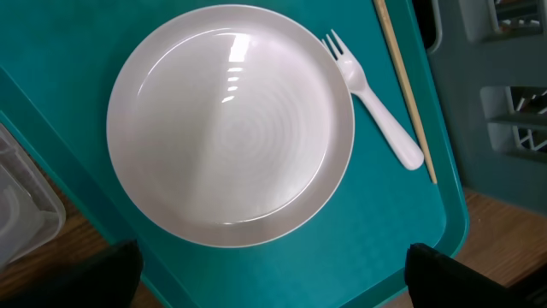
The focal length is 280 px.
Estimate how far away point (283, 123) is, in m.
0.23
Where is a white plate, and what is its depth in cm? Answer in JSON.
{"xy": [231, 119], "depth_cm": 22.3}
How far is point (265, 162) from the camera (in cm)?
23.9
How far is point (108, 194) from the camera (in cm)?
22.1
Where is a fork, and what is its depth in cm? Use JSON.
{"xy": [408, 154], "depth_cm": 26.4}
